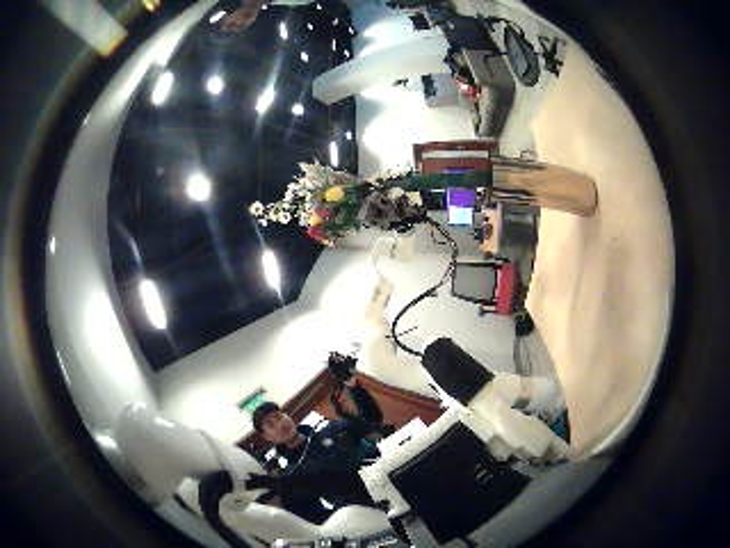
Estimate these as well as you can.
Is the spot at pixel <336, 368> nearer than 1.1 ft to the camera or not? Answer yes or no.
Answer: no
Say whether the spot at pixel <274, 368> is located less than 10 ft from the camera that shot this. Answer yes or no.
Answer: yes
For this image, determine the depth of the spot at pixel <286, 403>.
Answer: 5.0 ft
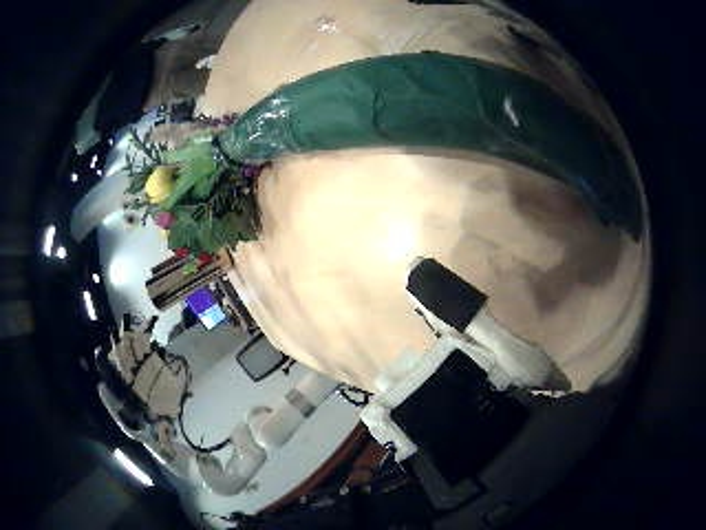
Is the spot at pixel <301, 321> nearer than 1.9 ft to the camera or not? Answer yes or no.
Answer: yes
Say whether the spot at pixel <318, 383> is located less than 0.7 ft from the camera that shot this. Answer yes or no.
Answer: no
For this image, determine the depth of the spot at pixel <347, 230>.
Answer: 0.5 ft
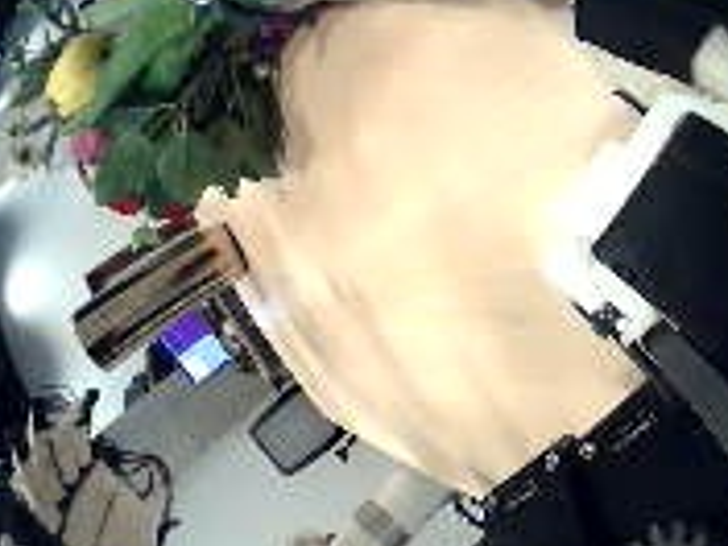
Is the spot at pixel <279, 440> nearer than 3 ft to the camera or not? Answer yes or no.
Answer: no
Say whether the spot at pixel <299, 415> is located less than 3 ft from the camera that shot this. Answer yes or no.
Answer: no
For this image, determine the depth of the spot at pixel <395, 332>.
Answer: 0.7 ft
